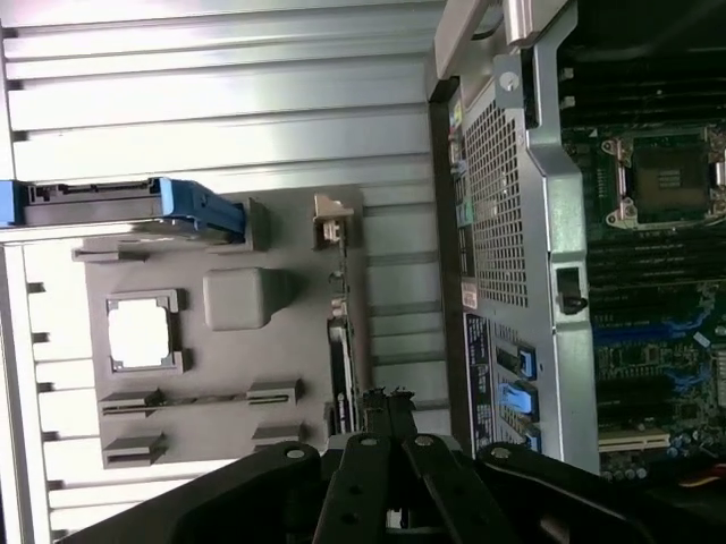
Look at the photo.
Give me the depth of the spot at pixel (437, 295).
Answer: 356 millimeters
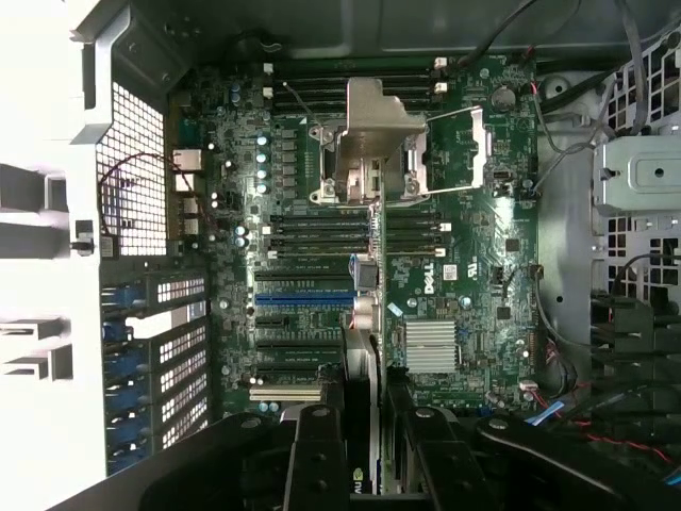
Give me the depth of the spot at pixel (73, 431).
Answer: 398 millimeters
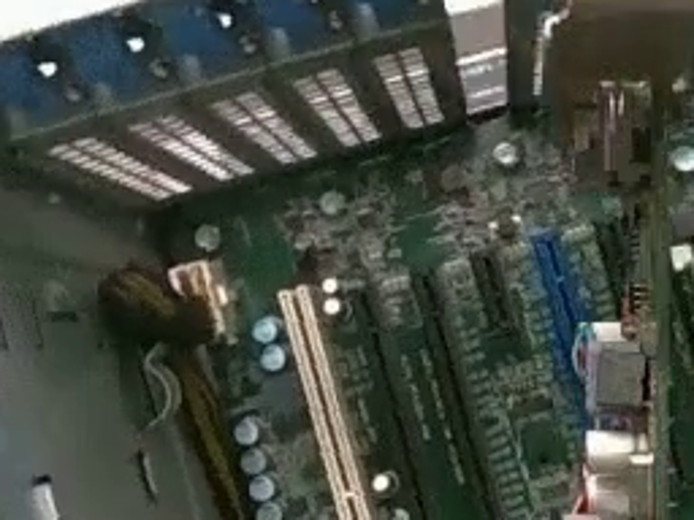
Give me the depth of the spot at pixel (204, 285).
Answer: 335 millimeters
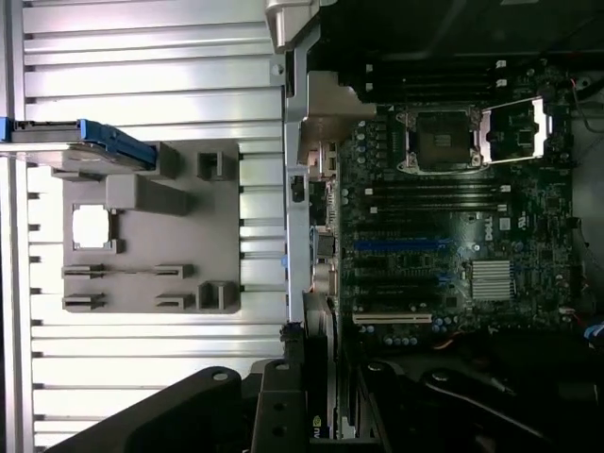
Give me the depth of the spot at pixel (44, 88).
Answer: 464 millimeters
